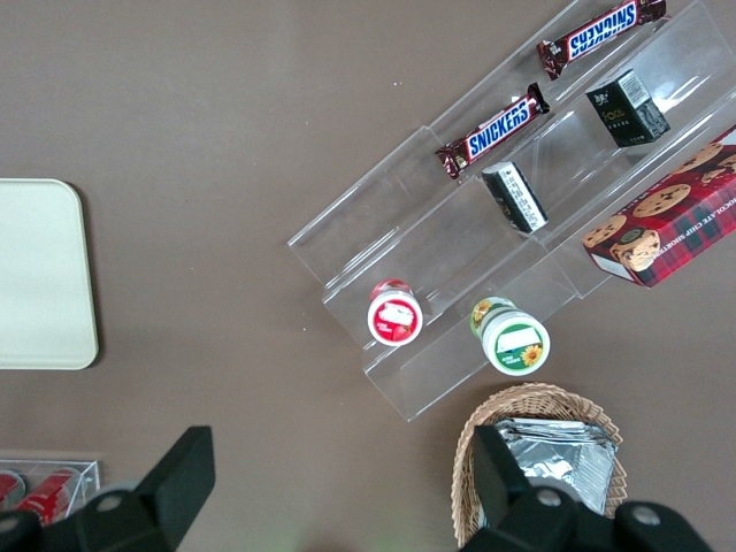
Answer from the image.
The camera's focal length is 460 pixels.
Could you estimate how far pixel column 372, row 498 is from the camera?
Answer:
It's about 66.7 cm away.
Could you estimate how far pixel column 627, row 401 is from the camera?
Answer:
It's about 65.0 cm away.
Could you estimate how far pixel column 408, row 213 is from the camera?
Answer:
It's about 59.0 cm away.
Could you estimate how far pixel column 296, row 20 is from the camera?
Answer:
It's about 54.6 cm away.
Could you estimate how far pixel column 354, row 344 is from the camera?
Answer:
It's about 62.9 cm away.
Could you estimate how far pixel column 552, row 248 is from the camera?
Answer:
It's about 49.2 cm away.
